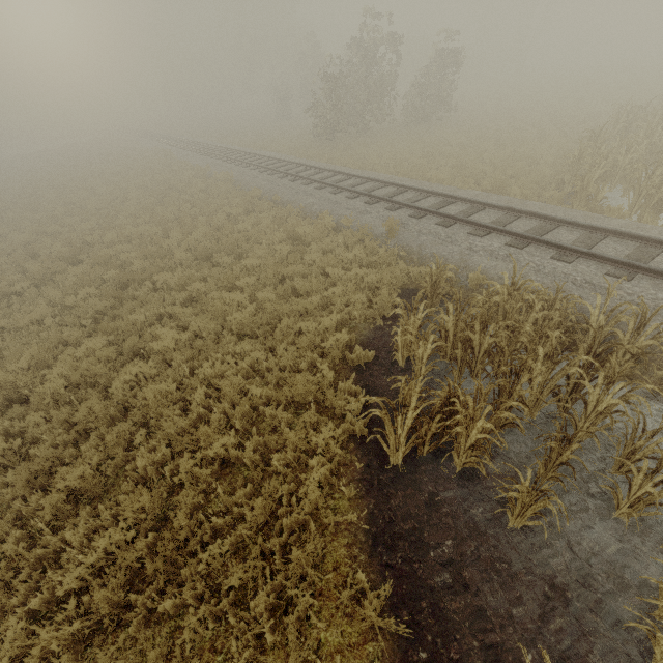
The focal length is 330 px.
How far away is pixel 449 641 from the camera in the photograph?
3.77m

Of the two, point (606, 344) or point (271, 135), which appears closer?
point (606, 344)

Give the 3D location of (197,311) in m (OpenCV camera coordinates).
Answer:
(-3.78, -0.57, 9.35)

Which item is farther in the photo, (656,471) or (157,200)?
(157,200)

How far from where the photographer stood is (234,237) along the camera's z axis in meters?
12.6

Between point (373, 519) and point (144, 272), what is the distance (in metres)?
11.0

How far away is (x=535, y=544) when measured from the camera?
4410 mm

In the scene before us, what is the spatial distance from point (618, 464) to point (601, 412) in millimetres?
860

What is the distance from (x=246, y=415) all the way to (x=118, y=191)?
2174cm

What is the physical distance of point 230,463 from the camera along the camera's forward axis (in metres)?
5.83

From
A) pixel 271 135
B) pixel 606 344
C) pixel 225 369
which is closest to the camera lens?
pixel 606 344

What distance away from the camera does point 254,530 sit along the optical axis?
4.59 metres

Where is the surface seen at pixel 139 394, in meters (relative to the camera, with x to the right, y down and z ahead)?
(-3.99, 1.30, 6.88)

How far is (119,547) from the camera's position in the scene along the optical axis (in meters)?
4.98

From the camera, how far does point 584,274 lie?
7.77 metres

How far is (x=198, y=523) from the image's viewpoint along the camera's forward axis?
491 cm

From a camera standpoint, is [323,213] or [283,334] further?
[323,213]

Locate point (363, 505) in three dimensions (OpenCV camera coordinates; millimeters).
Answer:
(478, 2627, 5020)

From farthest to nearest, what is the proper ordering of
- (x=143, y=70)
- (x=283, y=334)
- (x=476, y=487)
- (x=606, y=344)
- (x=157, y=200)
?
(x=143, y=70) → (x=157, y=200) → (x=283, y=334) → (x=606, y=344) → (x=476, y=487)

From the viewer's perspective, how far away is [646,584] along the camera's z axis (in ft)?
13.1
